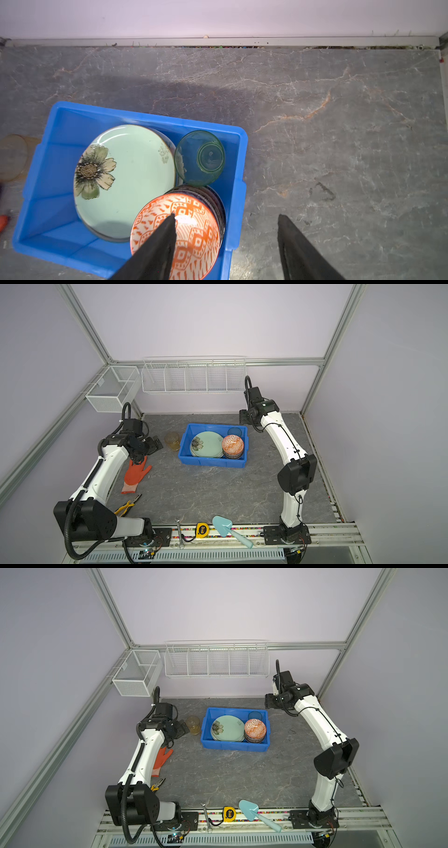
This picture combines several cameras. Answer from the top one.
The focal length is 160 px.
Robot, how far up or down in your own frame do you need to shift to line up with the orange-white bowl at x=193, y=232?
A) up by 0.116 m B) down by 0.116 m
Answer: B) down by 0.116 m
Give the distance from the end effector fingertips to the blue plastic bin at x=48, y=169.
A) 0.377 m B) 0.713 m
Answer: A) 0.377 m
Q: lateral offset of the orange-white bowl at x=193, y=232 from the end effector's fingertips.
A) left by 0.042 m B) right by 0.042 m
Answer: A) left by 0.042 m
